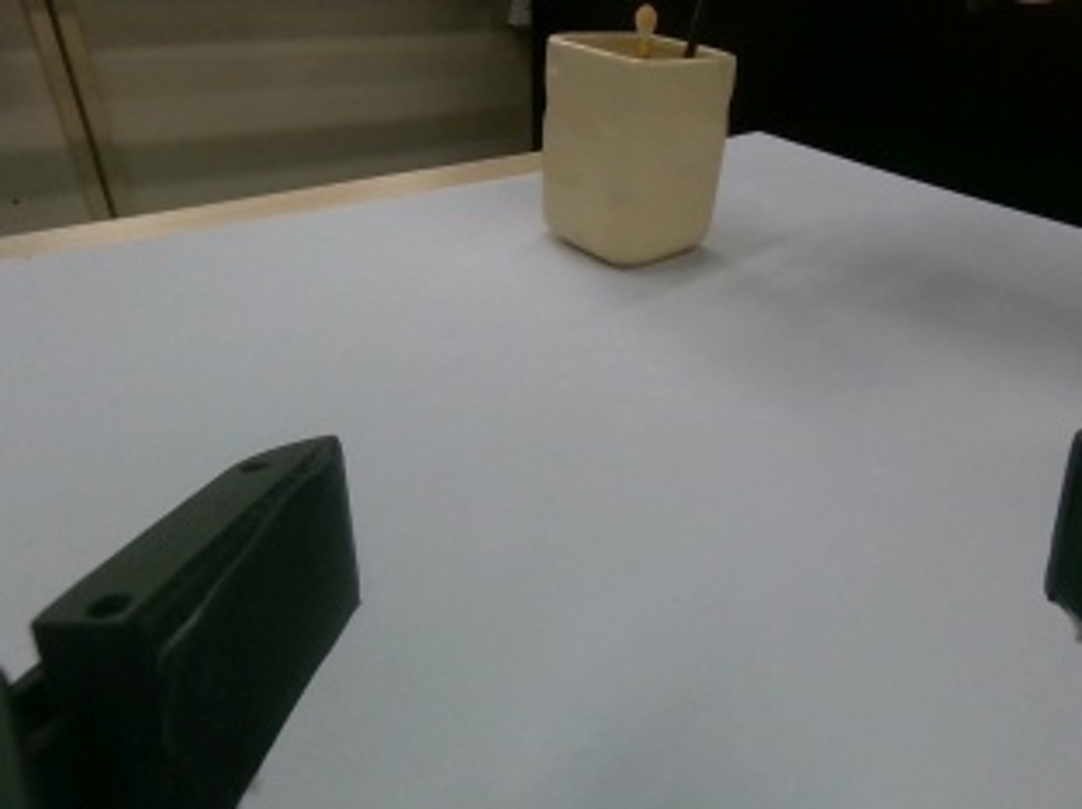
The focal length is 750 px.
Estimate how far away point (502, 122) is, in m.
1.84
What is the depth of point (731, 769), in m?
0.18
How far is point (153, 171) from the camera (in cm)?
132.7
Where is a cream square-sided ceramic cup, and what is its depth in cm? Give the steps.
Pixel: (634, 108)
Edges: (631, 265), (641, 61)
Size in pixels = √((641 − 631)² + (265 − 61)²) = 204 px
Actual size ≈ 10.3 cm
Depth = focal length × actual size ÷ size in pixels = 750 × 10.3 ÷ 204 = 37.9 cm
